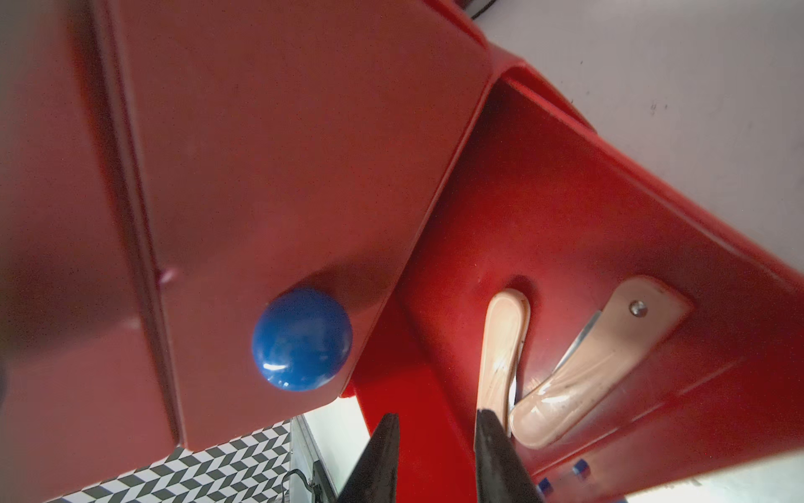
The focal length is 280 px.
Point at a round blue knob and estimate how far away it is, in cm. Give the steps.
Position in the image: (302, 330)
Edge pixels: (267, 306), (335, 374)
Apparent size = sqrt((335 - 267)^2 + (374 - 306)^2) = 96 px
True size: about 3.0 cm
Depth = focal length * true size / apparent size = 280 * 3.0 / 96 = 8.8 cm
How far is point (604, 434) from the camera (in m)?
0.121
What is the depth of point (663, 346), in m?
0.104
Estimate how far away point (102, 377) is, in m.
0.081
